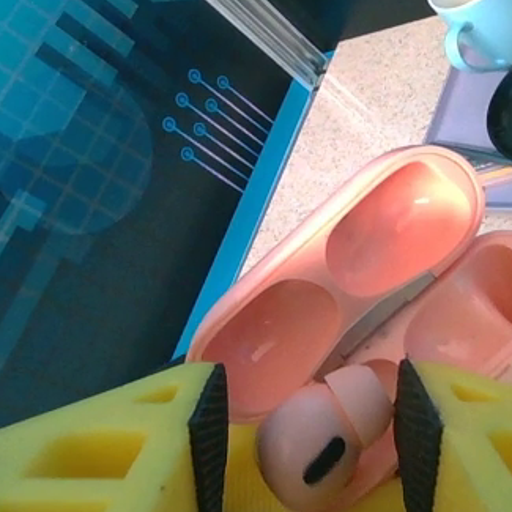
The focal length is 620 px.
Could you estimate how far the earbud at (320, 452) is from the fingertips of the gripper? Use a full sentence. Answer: Distance from the claw tips to the earbud at (320, 452) is estimated at 0.8 centimetres.
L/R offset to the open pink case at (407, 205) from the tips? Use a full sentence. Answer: Compared with the fingertips, the open pink case at (407, 205) sits off to the side by 1.6 centimetres right.
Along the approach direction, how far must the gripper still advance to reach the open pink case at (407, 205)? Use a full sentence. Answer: Depth-wise, along the approach, the open pink case at (407, 205) lies in front of the fingers by 2.2 centimetres.
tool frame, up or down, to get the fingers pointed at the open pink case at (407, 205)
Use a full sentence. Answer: For pointing at the open pink case at (407, 205), the required vertical shift in the end effector's frame is up.
